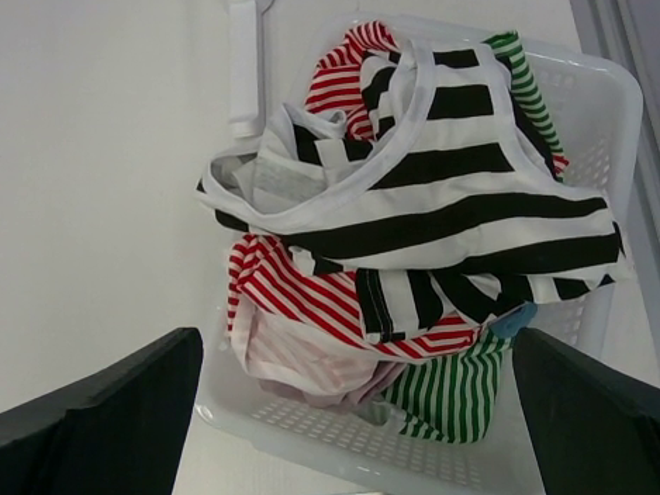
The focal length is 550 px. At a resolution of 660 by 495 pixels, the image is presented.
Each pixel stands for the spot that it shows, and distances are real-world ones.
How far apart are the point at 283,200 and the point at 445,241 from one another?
0.345 feet

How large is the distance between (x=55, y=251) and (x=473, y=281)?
0.404 meters

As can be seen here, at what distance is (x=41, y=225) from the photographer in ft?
1.811

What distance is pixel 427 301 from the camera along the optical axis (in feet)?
1.126

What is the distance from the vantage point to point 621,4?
57.8 centimetres

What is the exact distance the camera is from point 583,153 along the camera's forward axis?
0.446m

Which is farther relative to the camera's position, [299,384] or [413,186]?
[299,384]

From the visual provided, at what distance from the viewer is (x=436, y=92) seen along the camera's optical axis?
1.110ft

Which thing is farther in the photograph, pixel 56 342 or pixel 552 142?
pixel 56 342

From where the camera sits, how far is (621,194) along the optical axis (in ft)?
1.257

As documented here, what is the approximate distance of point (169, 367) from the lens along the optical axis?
126mm

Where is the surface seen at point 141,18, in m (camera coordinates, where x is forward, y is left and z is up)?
(0.622, 0.206, 0.250)

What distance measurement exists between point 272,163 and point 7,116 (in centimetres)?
39.7

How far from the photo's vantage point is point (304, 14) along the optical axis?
1.968 feet

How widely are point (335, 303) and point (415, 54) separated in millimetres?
168

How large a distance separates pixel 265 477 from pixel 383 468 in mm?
144

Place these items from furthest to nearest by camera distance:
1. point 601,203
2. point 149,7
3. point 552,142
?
1. point 149,7
2. point 552,142
3. point 601,203

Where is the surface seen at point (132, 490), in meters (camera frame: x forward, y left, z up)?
(0.106, 0.038, -0.047)

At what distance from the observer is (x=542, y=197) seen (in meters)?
0.348

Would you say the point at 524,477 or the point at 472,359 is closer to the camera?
the point at 524,477

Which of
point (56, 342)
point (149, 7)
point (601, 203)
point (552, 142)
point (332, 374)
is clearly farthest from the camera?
point (149, 7)

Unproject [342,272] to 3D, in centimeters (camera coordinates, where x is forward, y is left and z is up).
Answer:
(35.9, -0.9, -1.6)

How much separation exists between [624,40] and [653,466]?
60.8 cm
